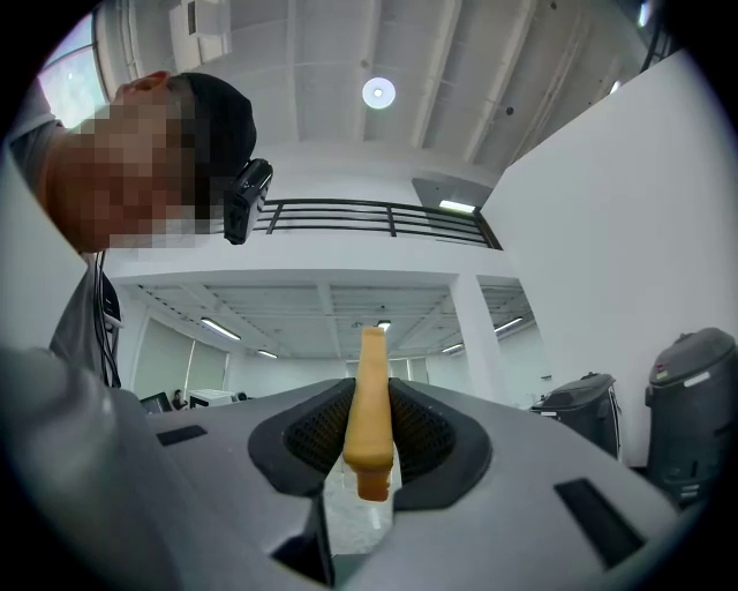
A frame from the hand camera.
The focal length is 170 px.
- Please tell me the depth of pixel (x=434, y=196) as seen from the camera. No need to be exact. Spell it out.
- four hundred seventy-seven centimetres
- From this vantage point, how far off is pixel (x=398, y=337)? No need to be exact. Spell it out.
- four hundred seventy centimetres
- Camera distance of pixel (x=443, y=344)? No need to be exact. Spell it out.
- five hundred seventy-six centimetres
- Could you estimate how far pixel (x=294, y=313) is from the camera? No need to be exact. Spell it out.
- two hundred eighty-nine centimetres
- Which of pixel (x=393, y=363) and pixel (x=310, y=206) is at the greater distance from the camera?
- pixel (x=393, y=363)
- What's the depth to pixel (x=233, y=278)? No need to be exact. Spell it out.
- one hundred fifty-five centimetres
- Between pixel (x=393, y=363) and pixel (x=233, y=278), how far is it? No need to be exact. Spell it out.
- six hundred forty-two centimetres
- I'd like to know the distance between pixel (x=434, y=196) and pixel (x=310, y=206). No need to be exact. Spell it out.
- four hundred fifteen centimetres
